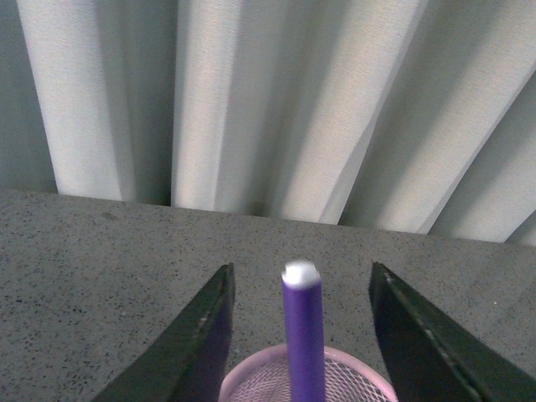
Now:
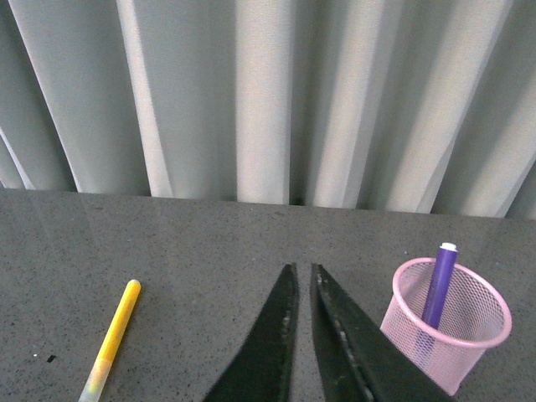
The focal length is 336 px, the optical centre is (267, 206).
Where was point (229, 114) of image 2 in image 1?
[16, 41]
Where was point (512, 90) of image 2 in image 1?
[451, 59]
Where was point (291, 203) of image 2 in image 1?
[143, 202]
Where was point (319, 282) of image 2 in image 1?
on the gripper
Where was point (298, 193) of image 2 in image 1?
[154, 186]
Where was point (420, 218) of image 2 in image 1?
[324, 231]
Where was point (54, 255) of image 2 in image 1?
out of view
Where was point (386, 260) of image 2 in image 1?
[259, 302]
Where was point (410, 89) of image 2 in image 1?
[316, 38]
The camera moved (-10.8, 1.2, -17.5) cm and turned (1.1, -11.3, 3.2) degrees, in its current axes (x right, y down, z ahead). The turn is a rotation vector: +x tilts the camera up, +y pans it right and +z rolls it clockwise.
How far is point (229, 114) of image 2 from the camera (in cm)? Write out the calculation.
Same point in image 1: (16, 41)
Lens distortion: small
Without the rotation = (16, 41) rotated by (-1.1, 11.3, -3.2) degrees = (101, 78)
Parallax in x = 101 − 229 = -128 px
Pixels from centre = 101 − 267 = -166 px
Depth = (focal length × move right − pixels from centre × move ahead) / parallax = (336 × (-10.8) − (-166) × (-17.5)) / (-128) = (-3628.8 − 2905) / (-128) = -6533.8 / (-128) = 51.0 cm
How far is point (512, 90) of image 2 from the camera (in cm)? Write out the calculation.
Same point in image 1: (451, 59)
Lens distortion: small
Without the rotation = (451, 59) rotated by (-1.1, 11.3, -3.2) degrees = (536, 33)
Parallax in y = 33 − 90 = -57 px
Pixels from centre = 33 − 206 = -173 px
Depth = (focal length × move down − pixels from centre × move ahead) / parallax = (336 × 1.2 − (-173) × (-17.5)) / (-57) = (403.2 − 3027.5) / (-57) = -2624.3 / (-57) = 46.0 cm
